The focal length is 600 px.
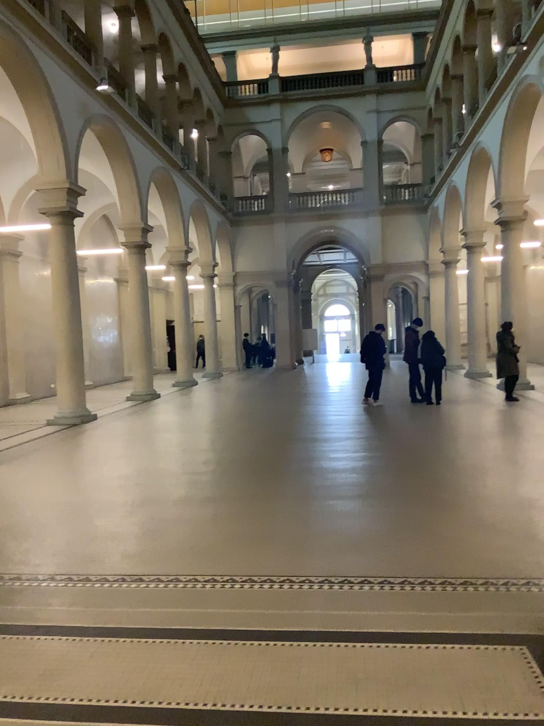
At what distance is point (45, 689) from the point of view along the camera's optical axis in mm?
2719

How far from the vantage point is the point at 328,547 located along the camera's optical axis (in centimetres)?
433

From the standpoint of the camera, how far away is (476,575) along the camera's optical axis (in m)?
3.72

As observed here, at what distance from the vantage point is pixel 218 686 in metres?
2.68

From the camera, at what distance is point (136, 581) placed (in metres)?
3.87

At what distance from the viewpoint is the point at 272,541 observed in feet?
14.7

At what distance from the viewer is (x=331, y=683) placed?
2672mm

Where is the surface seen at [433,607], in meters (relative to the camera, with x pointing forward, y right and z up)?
(3.38, 0.91, -1.41)

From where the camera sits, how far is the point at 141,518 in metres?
4.96

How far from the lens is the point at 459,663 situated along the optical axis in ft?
9.21

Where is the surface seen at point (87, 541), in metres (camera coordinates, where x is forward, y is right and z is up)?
(4.51, -1.37, -1.40)

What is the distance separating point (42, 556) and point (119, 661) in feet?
5.21

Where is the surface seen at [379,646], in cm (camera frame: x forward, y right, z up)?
(300, 54, -145)

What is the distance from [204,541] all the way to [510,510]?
2.42 metres
